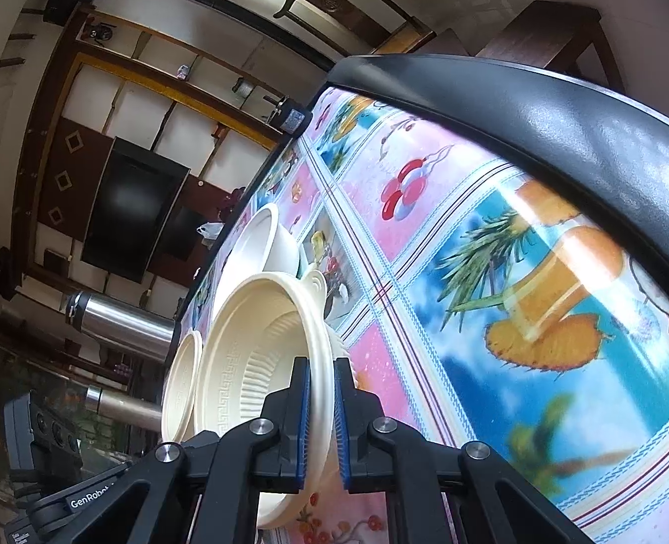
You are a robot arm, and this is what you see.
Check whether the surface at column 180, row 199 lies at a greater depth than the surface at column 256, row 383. Yes
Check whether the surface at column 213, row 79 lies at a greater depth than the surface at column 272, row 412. Yes
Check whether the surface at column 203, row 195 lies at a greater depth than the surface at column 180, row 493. Yes
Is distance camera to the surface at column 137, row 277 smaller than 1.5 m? No
